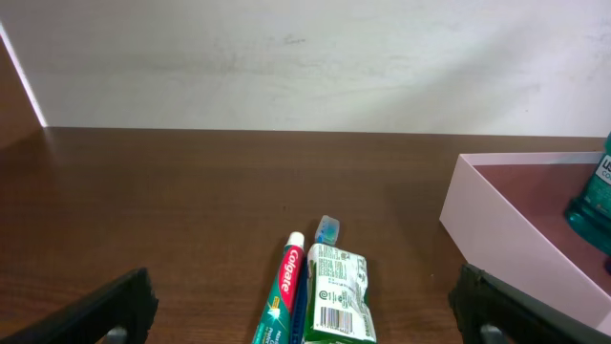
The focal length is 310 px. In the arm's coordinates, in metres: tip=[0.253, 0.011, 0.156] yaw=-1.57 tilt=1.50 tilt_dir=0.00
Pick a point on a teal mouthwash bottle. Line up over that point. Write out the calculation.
Teal mouthwash bottle: pixel (588, 210)
Spot straight below the gripper: below the image
Gap right in the image: about 0.324 m
Gap up in the image: about 0.216 m
Image right, in the arm's axes = (cos(yaw), sin(yaw)) = (cos(-1.57), sin(-1.57)) = (0.001, -1.000)
Image up, in the arm's axes = (-sin(yaw), cos(yaw)) = (1.000, 0.001)
Move = gap right * image right + gap up * image up = 0.324 * (0.001, -1.000) + 0.216 * (1.000, 0.001) = (0.216, -0.324) m
New position = tip + move = (0.253, 0.011) + (0.216, -0.324) = (0.469, -0.313) m
Length of the move = sqrt(0.216^2 + (-0.324)^2) = 0.389 m
Lined up before the move (within 0.02 m)? 0.389 >= 0.02, so no
